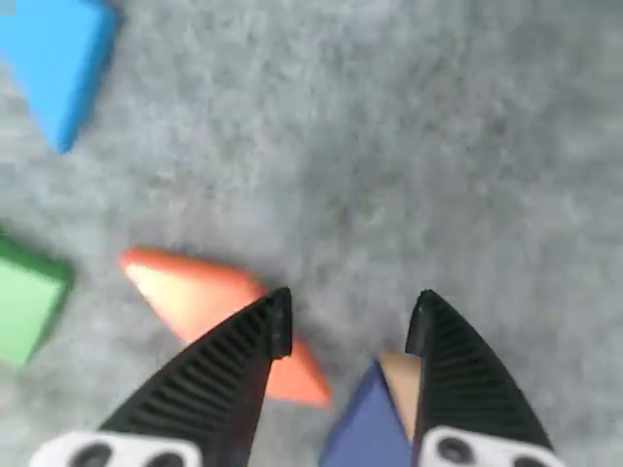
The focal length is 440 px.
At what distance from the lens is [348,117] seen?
10.9 centimetres

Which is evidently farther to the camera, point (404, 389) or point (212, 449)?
point (404, 389)

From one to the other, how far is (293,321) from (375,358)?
0.094 feet

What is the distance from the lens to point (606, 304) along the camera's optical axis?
12.9 cm

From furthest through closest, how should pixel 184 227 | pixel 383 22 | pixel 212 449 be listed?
pixel 184 227
pixel 383 22
pixel 212 449

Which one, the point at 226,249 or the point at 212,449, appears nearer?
the point at 212,449

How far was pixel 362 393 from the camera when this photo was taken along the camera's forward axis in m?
0.140

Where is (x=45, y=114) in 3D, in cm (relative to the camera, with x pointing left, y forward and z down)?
(6.4, 10.2, -2.8)

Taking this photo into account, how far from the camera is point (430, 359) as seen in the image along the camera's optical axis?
97 mm

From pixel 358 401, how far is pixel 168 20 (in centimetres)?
11.9

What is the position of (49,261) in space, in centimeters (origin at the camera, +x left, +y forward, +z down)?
(7.8, 12.7, 0.8)

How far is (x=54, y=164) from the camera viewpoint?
0.379ft

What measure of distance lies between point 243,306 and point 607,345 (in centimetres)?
11.1

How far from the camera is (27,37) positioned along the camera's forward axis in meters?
0.095

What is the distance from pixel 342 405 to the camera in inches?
5.71

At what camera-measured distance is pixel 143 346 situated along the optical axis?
5.42 inches

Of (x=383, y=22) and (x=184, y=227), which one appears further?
(x=184, y=227)

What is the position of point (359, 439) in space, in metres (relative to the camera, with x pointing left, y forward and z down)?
(-0.013, 0.141, 0.066)

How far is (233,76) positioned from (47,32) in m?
0.040

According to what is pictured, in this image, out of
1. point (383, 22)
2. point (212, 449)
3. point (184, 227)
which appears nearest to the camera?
point (212, 449)

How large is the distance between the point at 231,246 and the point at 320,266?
0.026 meters

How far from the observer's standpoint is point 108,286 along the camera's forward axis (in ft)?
0.425
